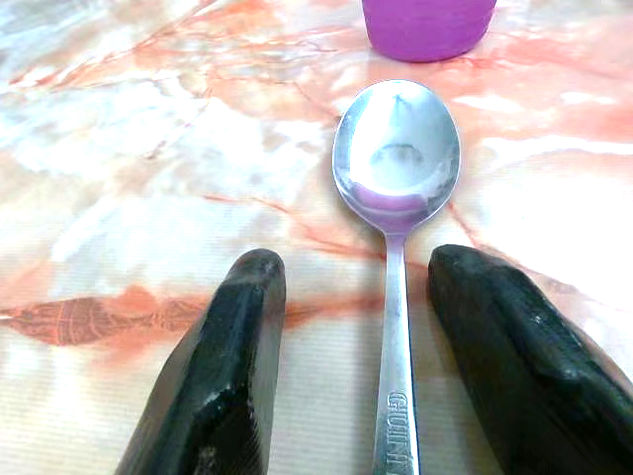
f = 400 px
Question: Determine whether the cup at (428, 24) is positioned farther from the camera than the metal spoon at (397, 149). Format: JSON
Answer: {"result": true}

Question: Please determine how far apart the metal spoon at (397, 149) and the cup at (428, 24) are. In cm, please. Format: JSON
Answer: {"result_cm": 5.9}

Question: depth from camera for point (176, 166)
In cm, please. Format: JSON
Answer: {"result_cm": 15.0}

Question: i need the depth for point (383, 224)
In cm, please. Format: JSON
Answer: {"result_cm": 11.9}

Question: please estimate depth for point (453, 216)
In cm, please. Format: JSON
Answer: {"result_cm": 11.3}

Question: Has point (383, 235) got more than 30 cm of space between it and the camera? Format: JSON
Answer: {"result": false}

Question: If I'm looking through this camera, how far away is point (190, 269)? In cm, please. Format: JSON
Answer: {"result_cm": 11.7}

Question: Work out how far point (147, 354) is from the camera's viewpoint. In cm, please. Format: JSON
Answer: {"result_cm": 10.1}

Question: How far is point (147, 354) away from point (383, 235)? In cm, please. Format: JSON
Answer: {"result_cm": 7.1}

